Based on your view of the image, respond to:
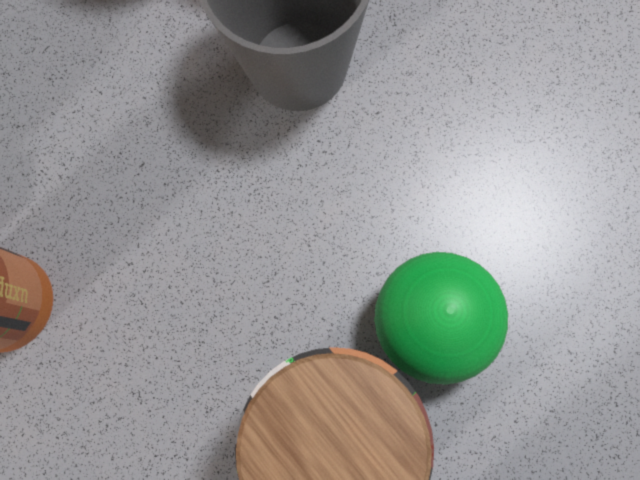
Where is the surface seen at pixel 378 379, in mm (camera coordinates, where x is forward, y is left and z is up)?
(271, -23, -56)

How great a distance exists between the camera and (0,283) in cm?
32.9

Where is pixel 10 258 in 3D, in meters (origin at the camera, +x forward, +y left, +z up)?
(0.351, 0.160, -0.010)

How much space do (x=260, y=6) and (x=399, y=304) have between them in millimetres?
191

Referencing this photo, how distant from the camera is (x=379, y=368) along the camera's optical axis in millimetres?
273

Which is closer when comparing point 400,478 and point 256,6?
point 400,478

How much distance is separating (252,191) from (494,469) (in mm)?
203

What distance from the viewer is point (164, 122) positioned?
0.41 metres

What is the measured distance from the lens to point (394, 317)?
324 millimetres

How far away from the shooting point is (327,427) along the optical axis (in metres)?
0.27

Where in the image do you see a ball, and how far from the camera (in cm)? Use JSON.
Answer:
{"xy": [441, 318], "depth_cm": 31.2}

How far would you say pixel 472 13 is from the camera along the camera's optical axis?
0.42 m

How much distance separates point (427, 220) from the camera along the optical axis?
390 millimetres

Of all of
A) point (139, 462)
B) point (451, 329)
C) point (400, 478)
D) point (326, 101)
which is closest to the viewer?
point (400, 478)

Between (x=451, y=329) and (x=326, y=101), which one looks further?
(x=326, y=101)

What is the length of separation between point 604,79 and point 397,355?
21.4 centimetres

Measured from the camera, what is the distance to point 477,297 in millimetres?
316

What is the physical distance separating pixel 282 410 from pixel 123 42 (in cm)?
26.5
